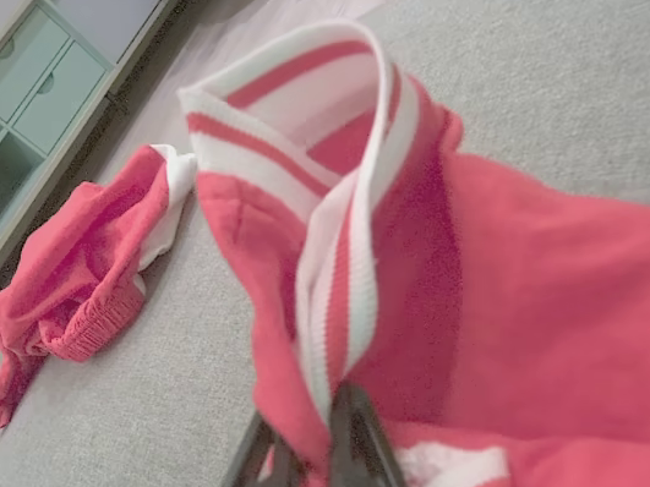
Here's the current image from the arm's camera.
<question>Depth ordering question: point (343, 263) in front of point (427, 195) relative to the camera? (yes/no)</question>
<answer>Yes</answer>
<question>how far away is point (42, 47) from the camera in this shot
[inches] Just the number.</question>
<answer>85.6</answer>
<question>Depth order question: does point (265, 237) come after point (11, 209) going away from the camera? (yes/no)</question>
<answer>No</answer>
